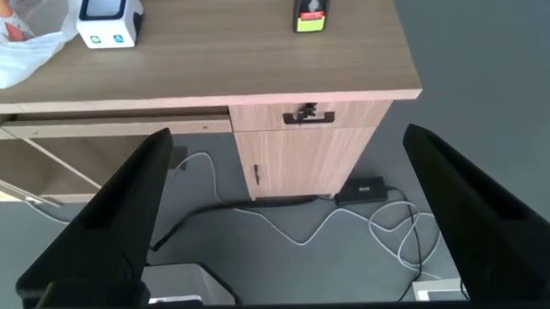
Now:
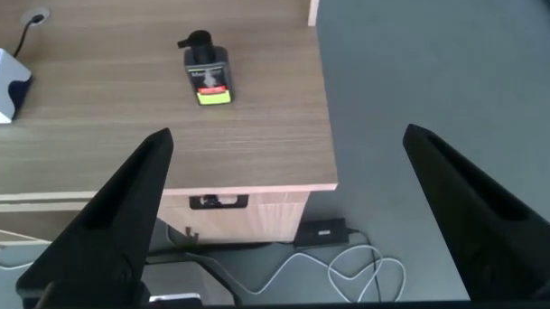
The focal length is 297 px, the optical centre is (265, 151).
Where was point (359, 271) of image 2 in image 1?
[398, 224]
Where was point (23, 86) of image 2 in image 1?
[139, 18]
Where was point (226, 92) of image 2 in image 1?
[322, 19]
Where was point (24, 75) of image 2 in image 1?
[140, 10]
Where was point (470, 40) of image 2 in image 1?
[491, 18]
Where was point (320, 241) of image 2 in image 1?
[360, 197]
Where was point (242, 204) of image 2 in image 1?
[330, 119]
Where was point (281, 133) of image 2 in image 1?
[372, 49]
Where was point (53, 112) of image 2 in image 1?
[170, 37]
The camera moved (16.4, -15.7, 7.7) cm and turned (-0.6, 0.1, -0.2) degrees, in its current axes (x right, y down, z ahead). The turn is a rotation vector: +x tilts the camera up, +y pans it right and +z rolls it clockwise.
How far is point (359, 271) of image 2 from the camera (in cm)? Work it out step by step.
Match in image 1: (398, 224)
Lens distortion: small
Corrected for the turn = (398, 224) rotated by (0.6, -0.1, 0.2) degrees = (397, 221)
Parallax in y = 221 - 271 = -50 px
Pixels from centre = 221 - 151 = 70 px
Depth = (focal length * move down - pixels from centre * move ahead) / parallax = (297 * (-15.7) - 70 * 7.7) / (-50) = (-4662.9 - 539) / (-50) = -5201.9 / (-50) = 104.0 cm
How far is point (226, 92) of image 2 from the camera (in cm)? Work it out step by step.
Match in image 1: (322, 19)
Lens distortion: small
Corrected for the turn = (322, 19) rotated by (0.6, -0.1, 0.2) degrees = (322, 16)
Parallax in x = 322 - 226 = 96 px
Pixels from centre = 322 - 265 = 57 px
Depth = (focal length * move right - pixels from centre * move ahead) / parallax = (297 * 16.4 - 57 * 7.7) / 96 = (4870.8 - 438.9) / 96 = 4431.9 / 96 = 46.2 cm
